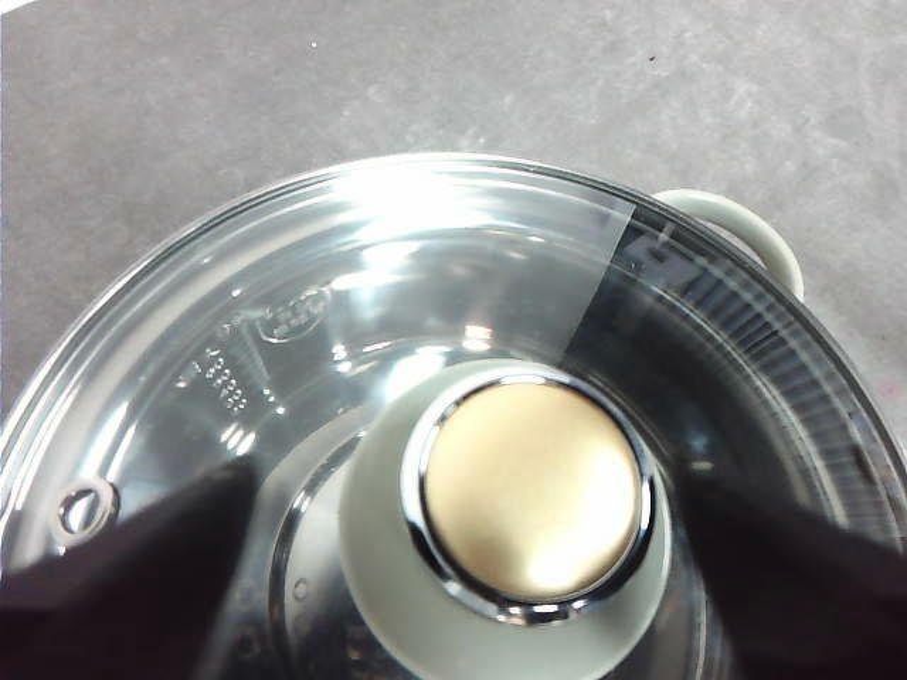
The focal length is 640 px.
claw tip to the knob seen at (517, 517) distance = 2.1 centimetres.
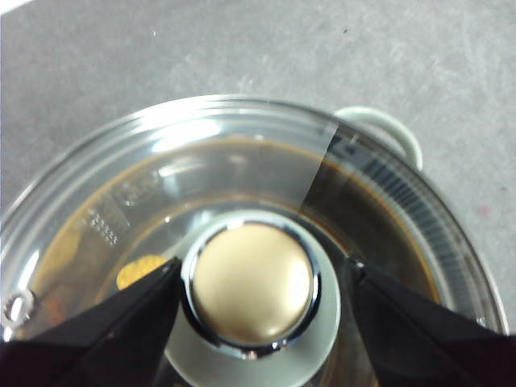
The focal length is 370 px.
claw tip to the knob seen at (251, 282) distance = 1.4 centimetres.
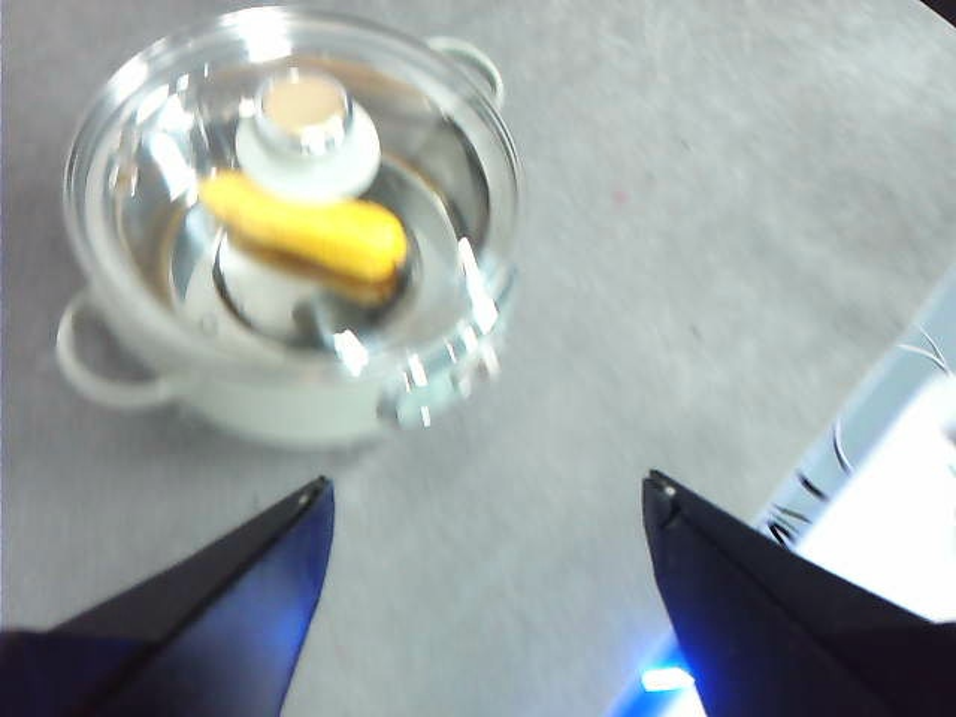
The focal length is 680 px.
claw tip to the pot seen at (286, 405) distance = 25.7 centimetres.
